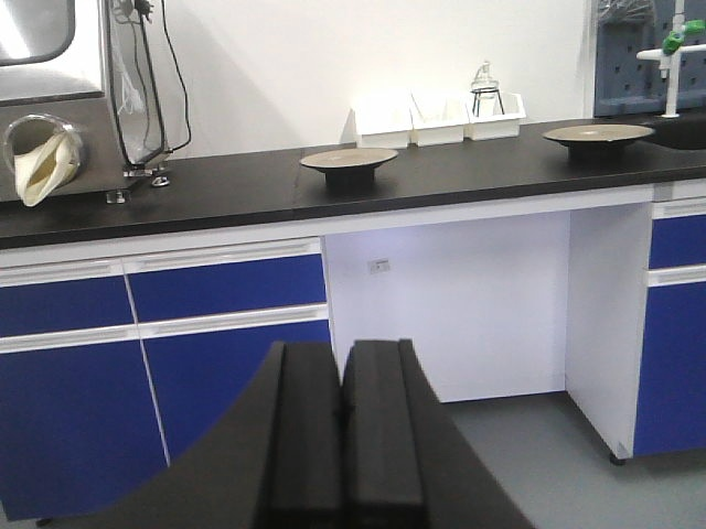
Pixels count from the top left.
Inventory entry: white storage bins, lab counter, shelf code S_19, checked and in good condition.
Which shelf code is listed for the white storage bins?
S_19
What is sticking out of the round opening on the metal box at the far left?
A cream-colored glove
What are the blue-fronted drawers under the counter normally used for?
Storing supplies and equipment
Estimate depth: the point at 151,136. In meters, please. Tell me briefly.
Somewhere near 1.51 m.
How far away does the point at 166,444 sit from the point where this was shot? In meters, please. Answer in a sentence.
The point at 166,444 sits about 1.20 m away.
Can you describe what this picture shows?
A lab-like room has a long black countertop over blue and white cabinets, with round plate-like objects, white bins and a metal-framed enclosure on top, and dark gripper fingers in the foreground.
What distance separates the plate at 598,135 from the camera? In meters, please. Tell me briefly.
1.21 m, roughly.
